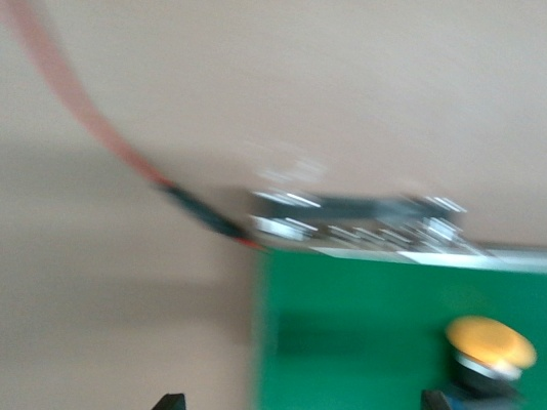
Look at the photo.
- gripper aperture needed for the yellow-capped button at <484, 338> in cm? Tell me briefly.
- 2.6 cm or so.
